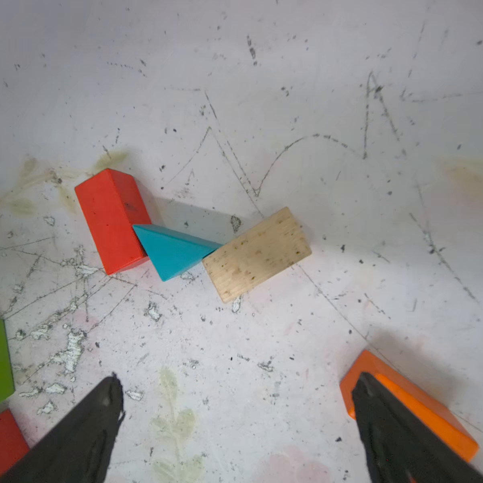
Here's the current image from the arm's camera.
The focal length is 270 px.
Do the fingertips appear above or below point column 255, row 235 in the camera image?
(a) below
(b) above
a
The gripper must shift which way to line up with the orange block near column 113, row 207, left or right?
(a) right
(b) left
b
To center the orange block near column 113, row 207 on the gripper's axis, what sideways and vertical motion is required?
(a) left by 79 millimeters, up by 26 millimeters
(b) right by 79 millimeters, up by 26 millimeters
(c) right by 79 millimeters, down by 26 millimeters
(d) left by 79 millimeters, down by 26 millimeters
a
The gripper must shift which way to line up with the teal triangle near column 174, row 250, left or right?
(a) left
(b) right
a
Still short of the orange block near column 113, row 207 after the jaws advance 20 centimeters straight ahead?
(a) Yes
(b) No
b
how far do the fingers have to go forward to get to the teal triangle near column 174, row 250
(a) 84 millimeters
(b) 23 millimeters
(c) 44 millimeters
a
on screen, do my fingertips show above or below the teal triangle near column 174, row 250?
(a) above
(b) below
b
